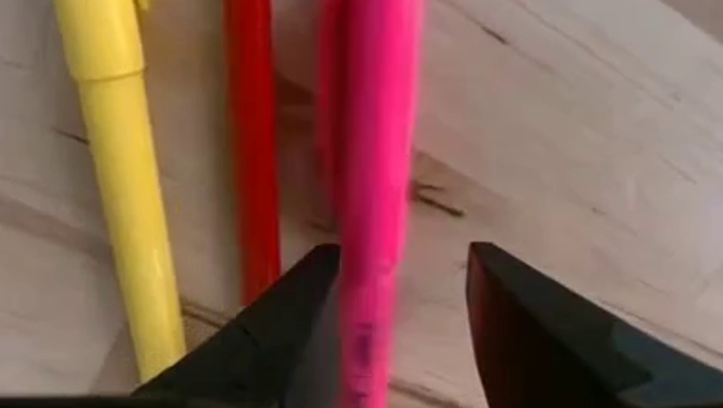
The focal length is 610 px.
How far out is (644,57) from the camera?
10.9cm

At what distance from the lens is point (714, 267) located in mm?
129

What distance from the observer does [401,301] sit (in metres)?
0.13

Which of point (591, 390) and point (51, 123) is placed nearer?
point (591, 390)

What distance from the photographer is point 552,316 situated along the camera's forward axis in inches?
3.05

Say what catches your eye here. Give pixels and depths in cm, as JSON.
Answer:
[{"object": "yellow stick", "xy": [106, 68], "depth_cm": 9.2}, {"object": "bright pink glossy pen", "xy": [374, 108], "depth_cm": 10.0}, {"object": "thin red pencil", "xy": [244, 48], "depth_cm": 9.9}]

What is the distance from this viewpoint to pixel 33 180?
0.353 feet

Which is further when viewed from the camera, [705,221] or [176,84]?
[705,221]

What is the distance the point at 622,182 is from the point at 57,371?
0.389 feet

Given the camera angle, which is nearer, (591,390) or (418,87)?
(591,390)

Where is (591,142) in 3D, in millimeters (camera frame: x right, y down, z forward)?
(43, -12, 115)

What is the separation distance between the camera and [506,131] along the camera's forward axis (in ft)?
0.37

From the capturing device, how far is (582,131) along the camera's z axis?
4.47 inches

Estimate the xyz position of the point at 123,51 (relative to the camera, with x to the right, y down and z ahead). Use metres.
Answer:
(-0.037, -0.023, 0.092)

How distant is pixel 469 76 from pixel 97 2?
62 millimetres

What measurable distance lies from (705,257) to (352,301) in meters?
0.07

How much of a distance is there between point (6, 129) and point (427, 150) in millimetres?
74

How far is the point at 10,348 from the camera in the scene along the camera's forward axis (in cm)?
12.2
